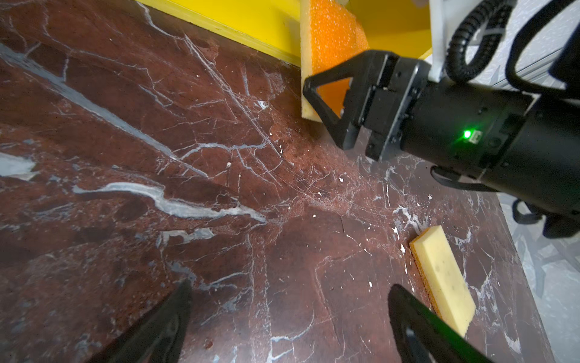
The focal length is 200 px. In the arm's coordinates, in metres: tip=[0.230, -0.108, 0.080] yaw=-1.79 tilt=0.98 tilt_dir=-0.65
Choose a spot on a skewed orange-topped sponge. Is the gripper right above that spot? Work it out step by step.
Skewed orange-topped sponge: at (333, 39)
Where the gripper would land: (234, 288)
Gap right in the picture: about 0.063 m
Gap up in the picture: about 0.223 m
Picture right, in the arm's axes = (cos(yaw), sin(yaw)) = (cos(-1.79), sin(-1.79)) = (-0.217, -0.976)
Picture up, in the arm's axes = (-sin(yaw), cos(yaw)) = (0.976, -0.217)
Move = gap right * picture right + gap up * picture up = 0.063 * (-0.217, -0.976) + 0.223 * (0.976, -0.217) = (0.204, -0.110) m
Goal = tip + move = (0.230, -0.108) + (0.204, -0.110) = (0.434, -0.218) m
Distance to move = sqrt(0.204^2 + (-0.110)^2) = 0.232 m
Lined up (within 0.02 m)? 0.232 >= 0.02, so no
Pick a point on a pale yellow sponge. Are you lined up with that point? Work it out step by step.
Pale yellow sponge: at (446, 285)
Where the gripper would land: (234, 288)
Gap right in the picture: about 0.275 m
Gap up in the picture: about -0.006 m
Picture right, in the arm's axes = (cos(yaw), sin(yaw)) = (cos(-1.79), sin(-1.79)) = (-0.217, -0.976)
Picture up, in the arm's axes = (-sin(yaw), cos(yaw)) = (0.976, -0.217)
Move = gap right * picture right + gap up * picture up = 0.275 * (-0.217, -0.976) + (-0.006) * (0.976, -0.217) = (-0.066, -0.267) m
Goal = tip + move = (0.230, -0.108) + (-0.066, -0.267) = (0.164, -0.375) m
Distance to move = sqrt((-0.066)^2 + (-0.267)^2) = 0.275 m
Lined up (within 0.02 m)? 0.275 >= 0.02, so no
